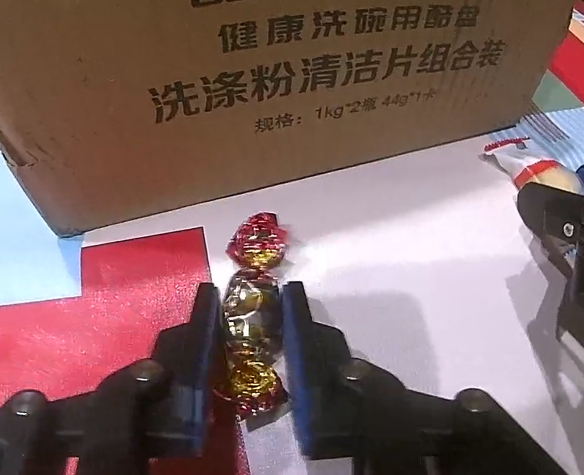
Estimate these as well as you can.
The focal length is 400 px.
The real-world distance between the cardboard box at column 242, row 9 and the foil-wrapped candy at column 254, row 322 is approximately 0.083 m.
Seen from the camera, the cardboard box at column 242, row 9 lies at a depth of 0.087 m.
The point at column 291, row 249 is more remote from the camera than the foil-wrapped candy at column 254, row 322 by 0.031 m.
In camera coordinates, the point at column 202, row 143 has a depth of 0.121 m.
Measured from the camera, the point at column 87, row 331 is 0.119 m away.
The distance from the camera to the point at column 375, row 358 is 0.121 m.
